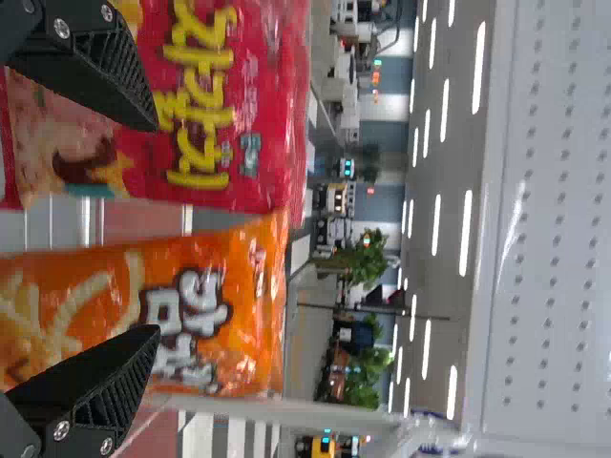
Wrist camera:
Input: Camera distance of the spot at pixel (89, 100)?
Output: I'd estimate 13.0 cm.
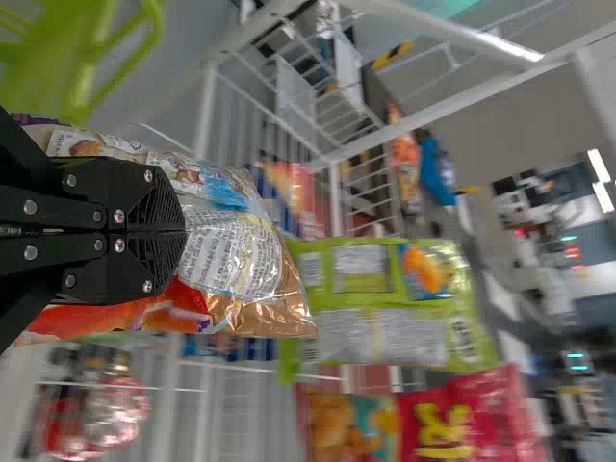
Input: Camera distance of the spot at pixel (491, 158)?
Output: I'd estimate 216.1 cm.
